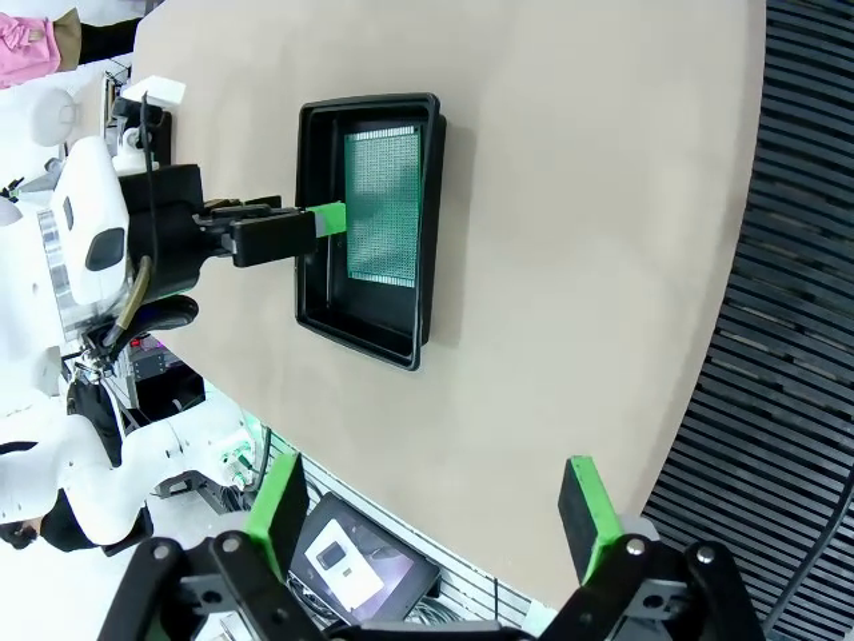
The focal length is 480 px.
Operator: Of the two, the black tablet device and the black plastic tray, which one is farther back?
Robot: the black tablet device
